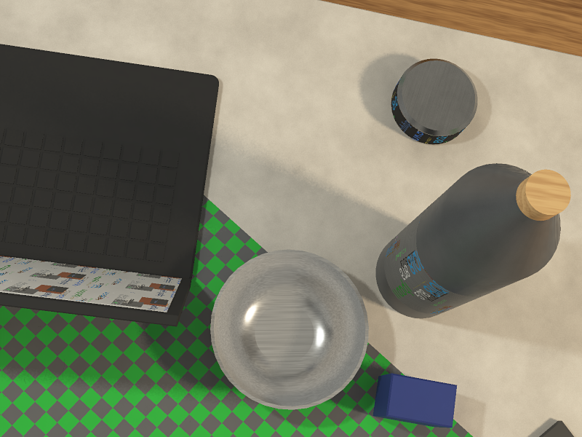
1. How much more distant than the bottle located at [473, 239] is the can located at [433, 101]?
0.258m
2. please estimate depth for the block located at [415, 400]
0.721m
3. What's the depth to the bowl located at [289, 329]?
0.779m
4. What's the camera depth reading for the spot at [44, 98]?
0.798m
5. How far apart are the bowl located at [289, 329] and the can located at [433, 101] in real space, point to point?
0.273m
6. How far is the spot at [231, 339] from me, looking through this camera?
0.756m
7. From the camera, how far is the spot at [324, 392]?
0.732m
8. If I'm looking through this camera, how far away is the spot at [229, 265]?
0.791m
